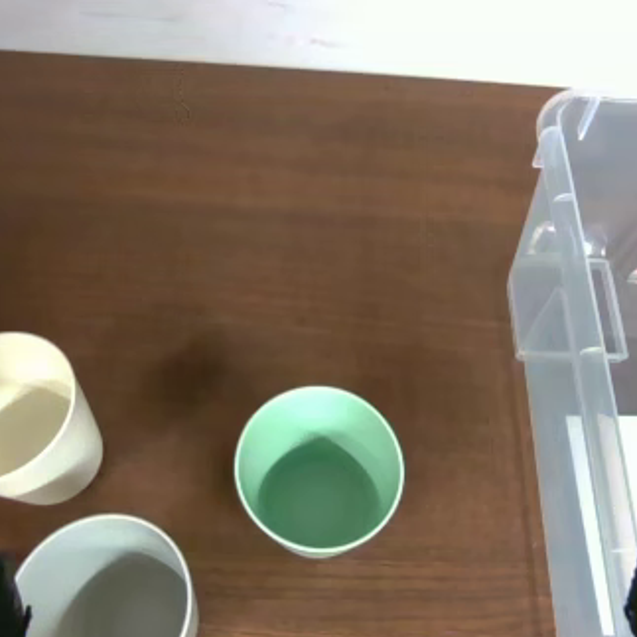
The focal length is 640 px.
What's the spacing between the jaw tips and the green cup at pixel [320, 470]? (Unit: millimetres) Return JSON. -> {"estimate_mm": 271}
